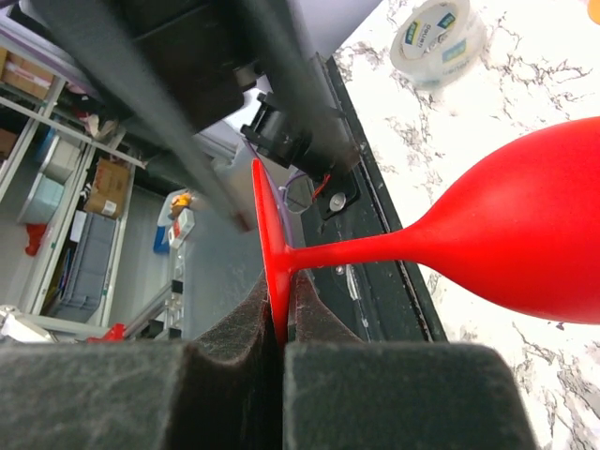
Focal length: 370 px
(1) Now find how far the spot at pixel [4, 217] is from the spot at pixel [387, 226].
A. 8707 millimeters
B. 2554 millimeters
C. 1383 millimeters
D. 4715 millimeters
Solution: B
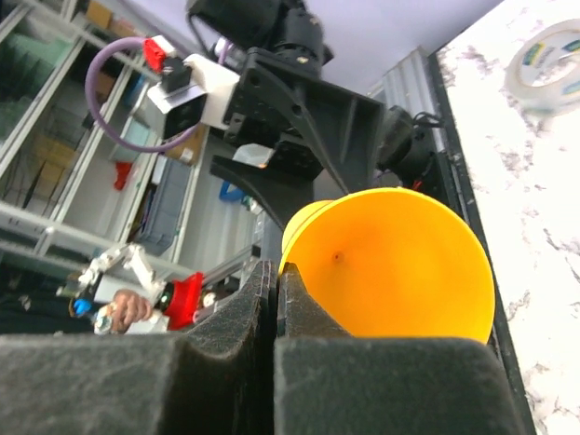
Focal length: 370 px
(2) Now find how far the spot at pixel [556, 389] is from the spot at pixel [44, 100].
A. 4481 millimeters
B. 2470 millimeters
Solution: B
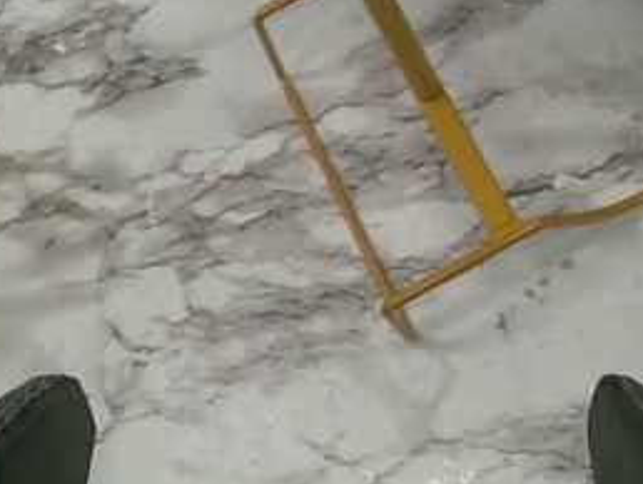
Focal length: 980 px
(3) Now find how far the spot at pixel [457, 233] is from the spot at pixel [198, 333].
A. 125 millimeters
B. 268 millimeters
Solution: A
